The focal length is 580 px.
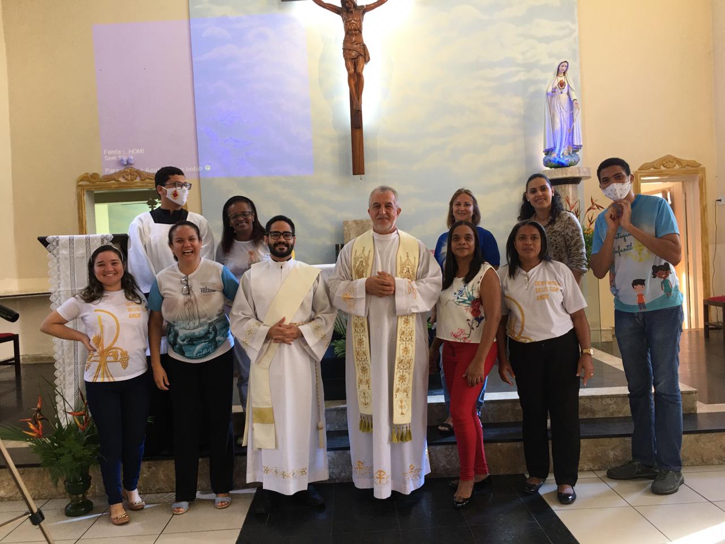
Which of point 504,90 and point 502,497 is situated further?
point 504,90

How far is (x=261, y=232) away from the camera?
129 inches

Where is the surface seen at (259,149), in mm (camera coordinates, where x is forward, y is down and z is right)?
(6551, -1368, -1152)

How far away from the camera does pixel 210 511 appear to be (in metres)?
2.92

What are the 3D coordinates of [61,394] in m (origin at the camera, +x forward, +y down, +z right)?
(3.19, 0.67, -1.64)

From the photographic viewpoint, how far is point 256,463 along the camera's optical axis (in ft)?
9.44

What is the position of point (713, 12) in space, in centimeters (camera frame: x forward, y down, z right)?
(650, -289, 391)

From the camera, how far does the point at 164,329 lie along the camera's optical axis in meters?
2.94

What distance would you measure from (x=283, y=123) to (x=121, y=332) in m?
4.24

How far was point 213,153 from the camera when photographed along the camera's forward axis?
6543 millimetres

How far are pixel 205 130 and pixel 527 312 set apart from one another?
486 centimetres

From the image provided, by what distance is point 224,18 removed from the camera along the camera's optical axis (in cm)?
653

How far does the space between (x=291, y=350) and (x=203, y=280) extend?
56 centimetres

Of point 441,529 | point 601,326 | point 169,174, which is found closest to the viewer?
point 441,529

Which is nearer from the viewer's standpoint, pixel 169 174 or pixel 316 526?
pixel 316 526

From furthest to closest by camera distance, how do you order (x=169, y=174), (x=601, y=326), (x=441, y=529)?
1. (x=601, y=326)
2. (x=169, y=174)
3. (x=441, y=529)

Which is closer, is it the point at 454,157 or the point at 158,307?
the point at 158,307

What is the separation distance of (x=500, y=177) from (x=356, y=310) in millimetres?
4205

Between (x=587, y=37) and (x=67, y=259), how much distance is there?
5.87 m

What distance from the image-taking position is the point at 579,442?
2793 millimetres

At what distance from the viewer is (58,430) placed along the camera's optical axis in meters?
3.00

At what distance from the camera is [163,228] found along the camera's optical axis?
10.9ft

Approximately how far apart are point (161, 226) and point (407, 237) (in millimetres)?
1417
